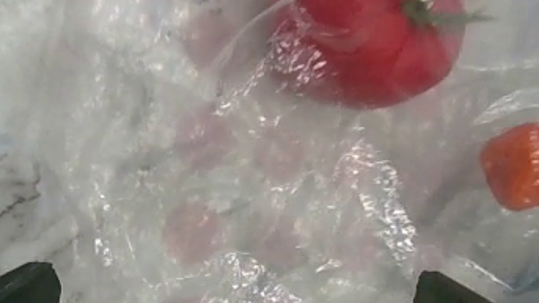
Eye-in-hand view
> How far left/right must the TCP travel to sit in line with the red fake food near (368, 29)? Use cm.
Estimate: 4.8 cm to the right.
> fingertips to the red fake food near (368, 29), forward component along the tool axis only? Use cm.
Approximately 11.7 cm.
